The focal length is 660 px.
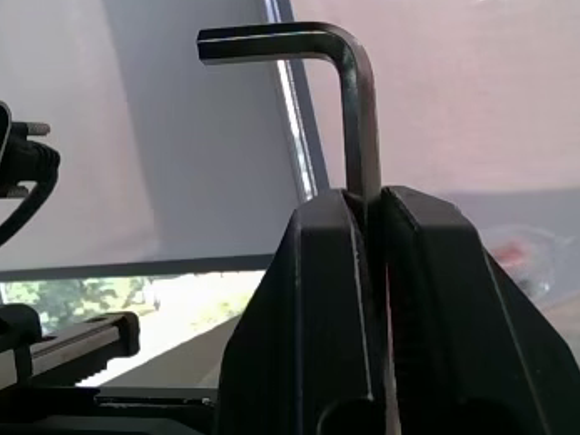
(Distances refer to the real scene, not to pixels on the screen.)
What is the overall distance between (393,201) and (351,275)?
0.80 inches

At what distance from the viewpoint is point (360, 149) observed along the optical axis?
0.096 m

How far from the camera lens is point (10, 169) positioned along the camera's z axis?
15.9 cm

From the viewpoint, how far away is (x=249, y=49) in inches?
4.24

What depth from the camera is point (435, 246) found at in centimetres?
7.6

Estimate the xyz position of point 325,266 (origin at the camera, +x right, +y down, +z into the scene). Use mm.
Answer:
(4, 5, 74)

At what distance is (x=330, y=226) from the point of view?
8.1 cm

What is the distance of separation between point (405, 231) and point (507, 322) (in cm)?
1.8

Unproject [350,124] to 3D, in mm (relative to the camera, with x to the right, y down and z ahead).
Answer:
(9, -14, 98)

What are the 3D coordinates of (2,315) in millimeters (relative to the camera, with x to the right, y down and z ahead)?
(-62, 21, 143)

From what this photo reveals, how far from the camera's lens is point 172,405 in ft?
0.448

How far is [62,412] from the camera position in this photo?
13.2cm

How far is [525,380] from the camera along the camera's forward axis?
0.209 feet

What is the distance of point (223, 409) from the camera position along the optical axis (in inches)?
2.51

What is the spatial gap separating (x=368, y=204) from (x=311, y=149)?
88.3cm
